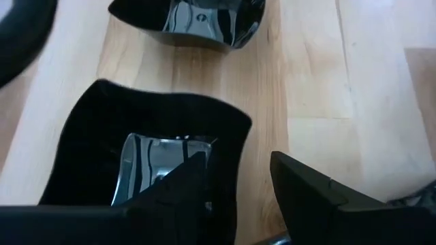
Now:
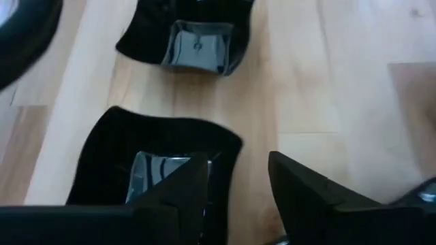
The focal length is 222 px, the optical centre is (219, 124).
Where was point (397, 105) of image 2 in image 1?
[413, 92]
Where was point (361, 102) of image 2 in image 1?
[375, 88]
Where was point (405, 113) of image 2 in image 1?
[420, 102]
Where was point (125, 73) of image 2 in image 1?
[118, 44]
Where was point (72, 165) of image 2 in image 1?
[54, 142]
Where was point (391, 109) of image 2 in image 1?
[406, 96]
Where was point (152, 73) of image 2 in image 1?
[149, 46]
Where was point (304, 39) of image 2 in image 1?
[318, 18]
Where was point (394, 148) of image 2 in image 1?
[408, 138]
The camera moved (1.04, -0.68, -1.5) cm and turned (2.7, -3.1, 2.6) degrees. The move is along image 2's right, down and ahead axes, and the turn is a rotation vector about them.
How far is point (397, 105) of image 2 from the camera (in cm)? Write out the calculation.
Match in image 1: (413, 92)
Lens distortion: small
Corrected for the turn = (413, 92) rotated by (-2.7, 3.1, -2.6) degrees = (432, 92)
Disparity in x = 432 - 397 = 35 px
Pixels from centre = 432 - 219 = 213 px
Depth = (focal length * move right - pixels from centre * move ahead) / disparity = (222 * 1.04 - 213 * (-1.5)) / 35 = (230.88 - (-319.5)) / 35 = 550.38 / 35 = 15.7 cm
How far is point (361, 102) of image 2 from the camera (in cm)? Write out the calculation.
Match in image 1: (375, 88)
Lens distortion: small
Corrected for the turn = (375, 88) rotated by (-2.7, 3.1, -2.6) degrees = (391, 90)
Disparity in x = 391 - 361 = 30 px
Pixels from centre = 391 - 219 = 172 px
Depth = (focal length * move right - pixels from centre * move ahead) / disparity = (222 * 1.04 - 172 * (-1.5)) / 30 = (230.88 - (-258)) / 30 = 488.88 / 30 = 16.3 cm
